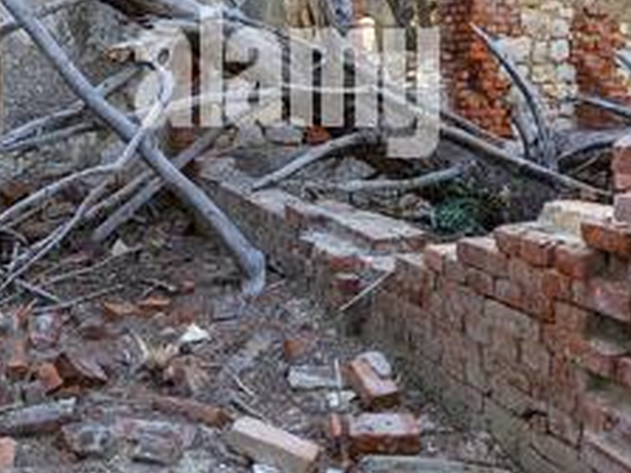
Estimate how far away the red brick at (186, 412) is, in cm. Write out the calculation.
Edges: (152, 398), (229, 421)
True size ≈ 25.7 cm
Apparent size = sqrt((229 - 152)^2 + (421 - 398)^2) = 80 px
Focal length ≈ 870 px
Depth = focal length * true size / apparent size = 870 * 25.7 / 80 = 279.5 cm
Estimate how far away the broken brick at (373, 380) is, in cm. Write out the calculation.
Edges: (361, 353), (387, 406)
True size ≈ 19.8 cm
Apparent size = sqrt((387 - 361)^2 + (406 - 353)^2) = 59 px
Depth = focal length * true size / apparent size = 870 * 19.8 / 59 = 292.0 cm
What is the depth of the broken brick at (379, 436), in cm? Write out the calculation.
Edges: (345, 433), (421, 433)
True size ≈ 22.1 cm
Apparent size = 421 - 345 = 76 px
Depth = focal length * true size / apparent size = 870 * 22.1 / 76 = 253.0 cm
